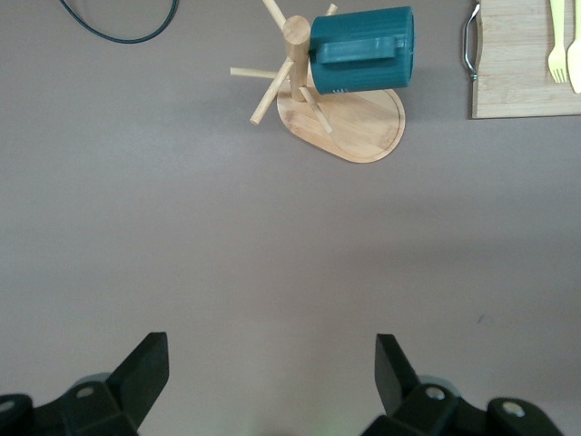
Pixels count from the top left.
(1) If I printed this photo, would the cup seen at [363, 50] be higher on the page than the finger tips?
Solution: yes
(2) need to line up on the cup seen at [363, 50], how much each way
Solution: 7.5 cm right, 20.7 cm up
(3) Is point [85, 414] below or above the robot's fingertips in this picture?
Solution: below
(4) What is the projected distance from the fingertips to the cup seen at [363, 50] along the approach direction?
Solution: 18.1 cm
